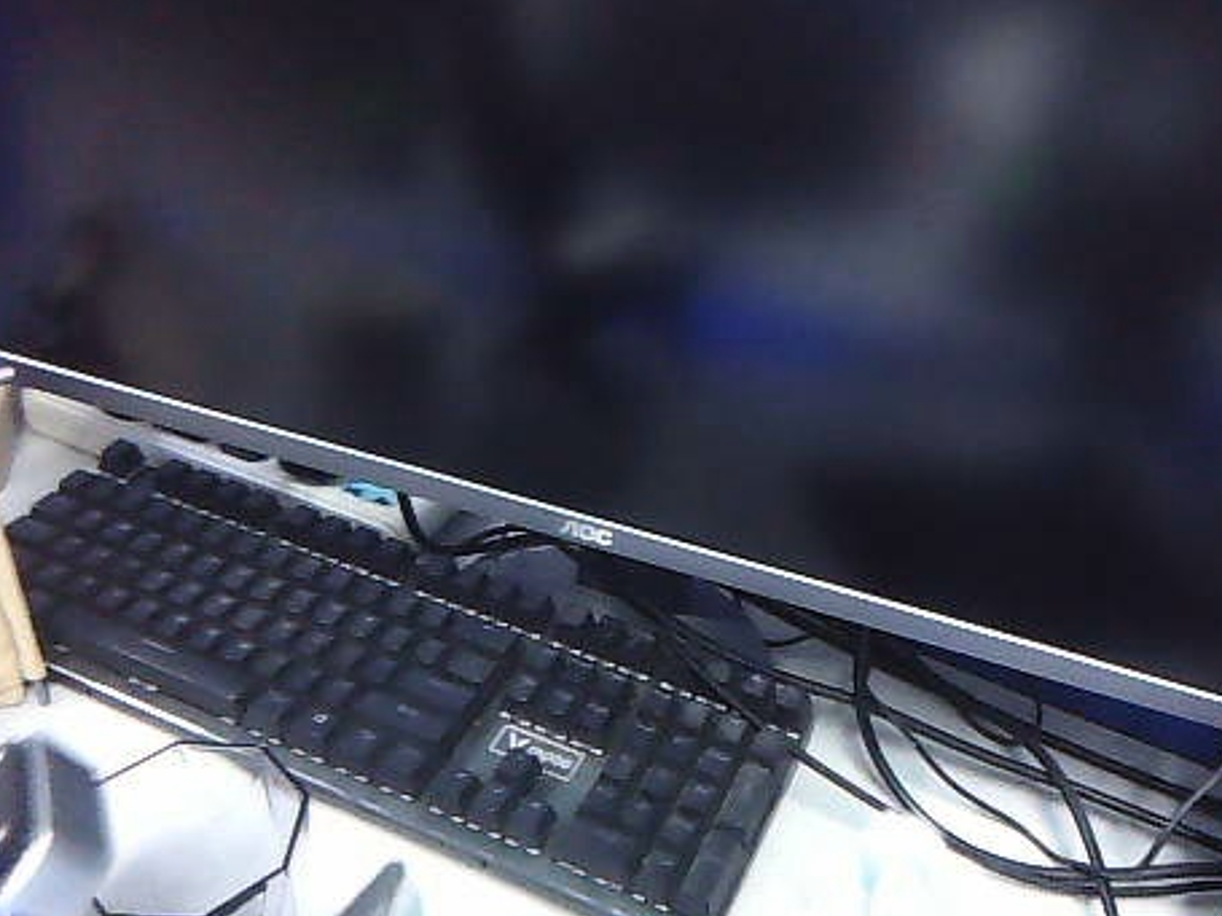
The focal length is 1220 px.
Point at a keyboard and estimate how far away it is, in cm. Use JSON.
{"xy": [517, 726], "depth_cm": 58.1}
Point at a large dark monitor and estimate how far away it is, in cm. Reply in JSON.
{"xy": [946, 202], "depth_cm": 44.0}
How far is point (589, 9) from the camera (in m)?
0.44
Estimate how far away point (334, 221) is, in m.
0.51
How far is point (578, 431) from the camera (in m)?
0.53
